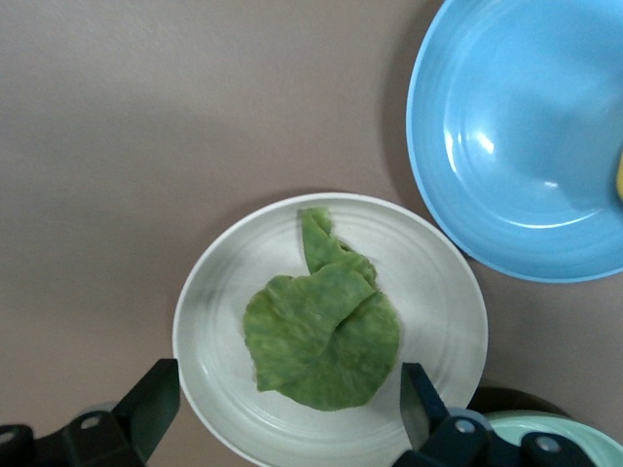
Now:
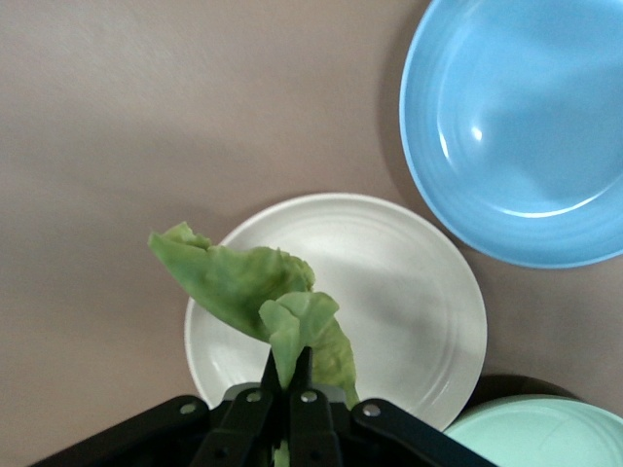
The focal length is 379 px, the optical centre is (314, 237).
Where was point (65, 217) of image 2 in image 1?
[49, 199]
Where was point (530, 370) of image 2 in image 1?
[524, 385]
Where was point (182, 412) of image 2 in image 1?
on the gripper
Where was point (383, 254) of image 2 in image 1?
[384, 258]
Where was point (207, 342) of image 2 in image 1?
[195, 341]
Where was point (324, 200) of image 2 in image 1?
[329, 198]
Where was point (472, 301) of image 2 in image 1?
[473, 311]
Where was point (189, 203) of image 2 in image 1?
[184, 193]
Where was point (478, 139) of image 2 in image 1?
[484, 147]
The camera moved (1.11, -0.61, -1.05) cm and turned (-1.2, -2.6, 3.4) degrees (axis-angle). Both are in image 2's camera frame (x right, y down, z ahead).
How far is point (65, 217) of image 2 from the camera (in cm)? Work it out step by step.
Match in image 1: (49, 199)
Lens distortion: small
Without the rotation = (49, 199) rotated by (1.2, 2.6, -3.4) degrees = (71, 207)
Parallax in y = 207 - 217 = -10 px
Pixels from centre = 207 - 237 = -30 px
Depth = (focal length · move down - pixels from centre · move ahead) / parallax = (379 · (-0.61) - (-30) · (-1.05)) / (-10) = (-231.19 - 31.5) / (-10) = -262.69 / (-10) = 26.3 cm
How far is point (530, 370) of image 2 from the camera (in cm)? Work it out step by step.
Match in image 1: (524, 385)
Lens distortion: small
Without the rotation = (524, 385) rotated by (1.2, 2.6, -3.4) degrees = (554, 366)
Parallax in x = 554 - 530 = 24 px
Pixels from centre = 554 - 314 = 240 px
Depth = (focal length · move right - pixels from centre · move ahead) / parallax = (379 · 1.11 - 240 · (-1.05)) / 24 = (420.69 - (-252)) / 24 = 672.69 / 24 = 28.0 cm
